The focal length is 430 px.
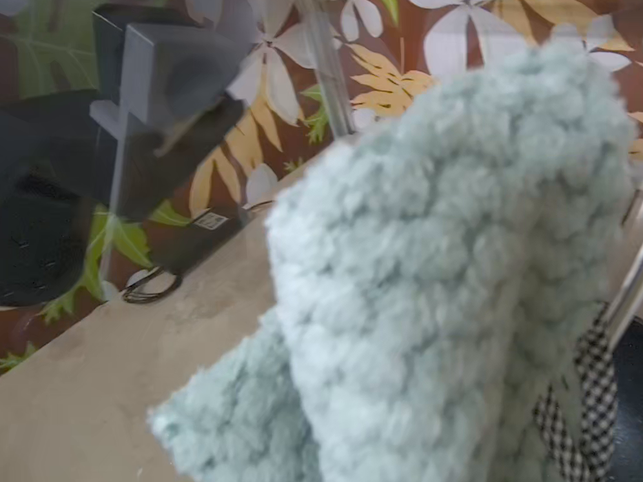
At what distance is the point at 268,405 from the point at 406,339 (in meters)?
0.030

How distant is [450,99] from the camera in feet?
0.198

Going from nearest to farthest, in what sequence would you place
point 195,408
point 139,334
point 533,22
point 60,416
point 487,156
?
point 487,156
point 195,408
point 533,22
point 60,416
point 139,334

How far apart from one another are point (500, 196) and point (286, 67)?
82.0 centimetres

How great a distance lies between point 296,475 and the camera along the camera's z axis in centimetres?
7.7

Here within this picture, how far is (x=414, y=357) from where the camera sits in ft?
0.194

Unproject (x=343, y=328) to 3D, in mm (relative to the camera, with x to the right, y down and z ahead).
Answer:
(4, 11, 62)

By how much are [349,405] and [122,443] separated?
50.1 cm

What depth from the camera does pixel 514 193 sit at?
0.194 ft

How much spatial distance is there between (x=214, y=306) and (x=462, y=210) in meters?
0.573

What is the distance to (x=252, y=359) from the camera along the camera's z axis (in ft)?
0.256

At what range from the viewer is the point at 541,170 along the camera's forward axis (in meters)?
0.059

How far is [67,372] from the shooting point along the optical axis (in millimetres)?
602

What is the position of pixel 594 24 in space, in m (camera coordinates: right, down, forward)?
(0.321, -0.237, 0.457)

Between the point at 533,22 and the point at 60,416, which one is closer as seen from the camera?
the point at 533,22

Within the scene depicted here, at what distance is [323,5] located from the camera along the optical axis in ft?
2.594

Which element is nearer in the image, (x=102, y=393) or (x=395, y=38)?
(x=102, y=393)

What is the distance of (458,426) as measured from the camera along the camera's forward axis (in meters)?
0.060

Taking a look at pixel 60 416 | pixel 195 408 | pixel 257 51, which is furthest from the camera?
pixel 257 51

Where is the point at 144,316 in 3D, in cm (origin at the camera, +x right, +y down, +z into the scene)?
(-22.8, 9.4, 63.6)

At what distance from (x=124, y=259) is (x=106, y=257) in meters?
0.026

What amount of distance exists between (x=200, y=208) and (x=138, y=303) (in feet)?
0.649

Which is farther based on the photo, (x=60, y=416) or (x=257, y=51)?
(x=257, y=51)
